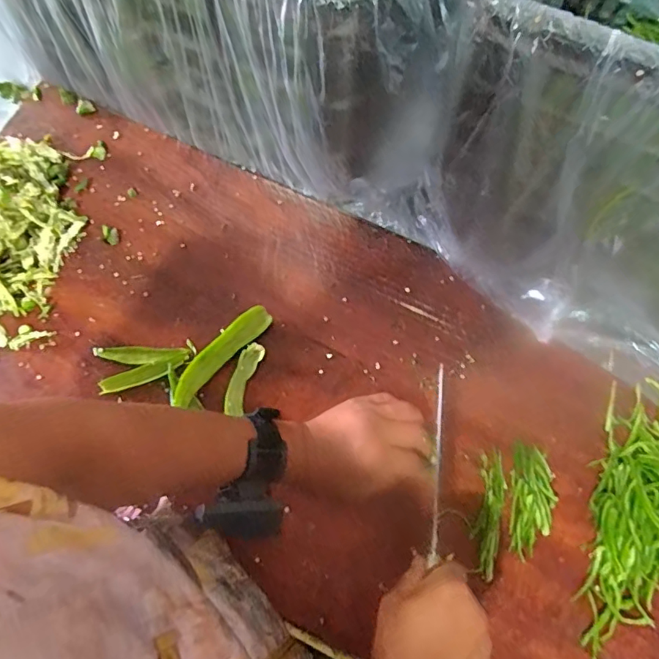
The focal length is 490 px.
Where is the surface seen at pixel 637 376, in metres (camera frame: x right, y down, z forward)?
(0.312, 0.047, 0.486)

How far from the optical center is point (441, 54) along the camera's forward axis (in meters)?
0.37

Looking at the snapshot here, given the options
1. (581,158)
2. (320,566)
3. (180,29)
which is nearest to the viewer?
(581,158)

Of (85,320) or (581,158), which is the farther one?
(85,320)

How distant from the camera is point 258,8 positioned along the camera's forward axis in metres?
0.34

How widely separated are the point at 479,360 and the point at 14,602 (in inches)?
16.57

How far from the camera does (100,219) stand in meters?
0.54

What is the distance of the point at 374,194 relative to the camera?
0.52 meters

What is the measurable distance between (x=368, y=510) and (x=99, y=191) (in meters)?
0.45

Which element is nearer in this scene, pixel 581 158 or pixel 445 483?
pixel 581 158

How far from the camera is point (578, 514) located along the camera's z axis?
465mm

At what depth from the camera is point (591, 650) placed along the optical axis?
43.4 centimetres

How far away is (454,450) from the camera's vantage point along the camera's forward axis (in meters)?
0.48

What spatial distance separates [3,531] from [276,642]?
23.8cm

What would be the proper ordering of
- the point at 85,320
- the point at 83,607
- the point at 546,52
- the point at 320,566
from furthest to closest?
1. the point at 85,320
2. the point at 320,566
3. the point at 546,52
4. the point at 83,607

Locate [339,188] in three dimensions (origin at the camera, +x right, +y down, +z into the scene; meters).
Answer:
(0.011, -0.141, 0.485)

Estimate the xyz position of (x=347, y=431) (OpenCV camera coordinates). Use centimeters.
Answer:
(1.6, 9.0, 43.1)

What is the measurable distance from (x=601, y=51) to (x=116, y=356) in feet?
1.56

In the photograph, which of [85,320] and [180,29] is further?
[85,320]

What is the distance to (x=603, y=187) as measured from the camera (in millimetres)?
356

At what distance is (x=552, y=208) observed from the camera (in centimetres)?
39.3

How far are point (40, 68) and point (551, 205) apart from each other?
1.790 feet

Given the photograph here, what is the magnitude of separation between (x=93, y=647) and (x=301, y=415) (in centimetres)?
29.3
